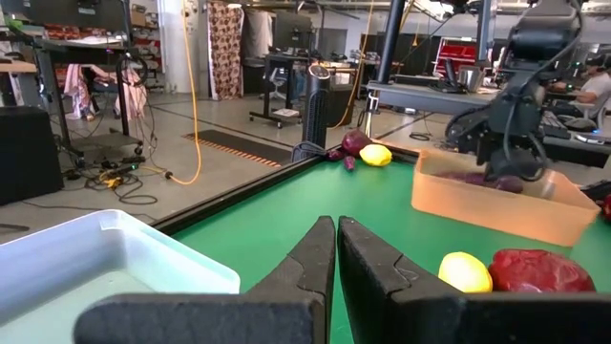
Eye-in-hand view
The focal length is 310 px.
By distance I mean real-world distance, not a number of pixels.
Distance (the point at 99,171, the point at 412,90) = 278 cm.
the point at 337,158 depth estimate = 74 cm.
the point at 218,97 distance from viewpoint = 575 cm.
far object the point at 412,90 vs the point at 564,270 = The point at 412,90.
the point at 163,289 z-depth = 30 cm.
the point at 99,171 depth (from camera) = 273 cm.
